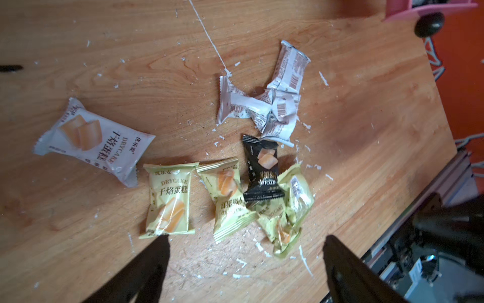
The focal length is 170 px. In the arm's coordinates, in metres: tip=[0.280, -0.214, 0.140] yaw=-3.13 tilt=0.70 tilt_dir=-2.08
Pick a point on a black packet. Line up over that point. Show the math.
Black packet: pixel (263, 163)
Going straight down, the gripper lands at: (206, 202)
Gap right in the image ≈ 0.063 m
Gap up in the image ≈ 0.044 m
Image right, in the arm's axes = (cos(yaw), sin(yaw)) = (cos(-3.13), sin(-3.13)) = (-1.000, -0.012)
Image up, in the arm's axes = (-sin(yaw), cos(yaw)) = (0.012, -1.000)
Move = gap right × image right + gap up × image up = 0.063 × (-1.000, -0.012) + 0.044 × (0.012, -1.000) = (-0.062, -0.045) m
Target = tip + move = (0.280, -0.214) + (-0.062, -0.045) = (0.218, -0.259) m
Length of the move = √((-0.062)² + (-0.045)²) = 0.077 m
Lined up before moving (within 0.02 m)? 0.077 ≥ 0.02, so no
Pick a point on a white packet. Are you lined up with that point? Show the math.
White packet: pixel (84, 136)
Going straight down, the gripper lands at: (206, 202)
Gap right in the image ≈ -0.115 m
Gap up in the image ≈ 0.066 m
Image right, in the arm's axes = (cos(yaw), sin(yaw)) = (cos(-3.13), sin(-3.13)) = (-1.000, -0.012)
Image up, in the arm's axes = (-sin(yaw), cos(yaw)) = (0.012, -1.000)
Move = gap right × image right + gap up × image up = -0.115 × (-1.000, -0.012) + 0.066 × (0.012, -1.000) = (0.116, -0.065) m
Target = tip + move = (0.280, -0.214) + (0.116, -0.065) = (0.396, -0.279) m
Length of the move = √(0.116² + (-0.065)²) = 0.133 m
Lined up (within 0.02 m)? 0.133 ≥ 0.02, so no
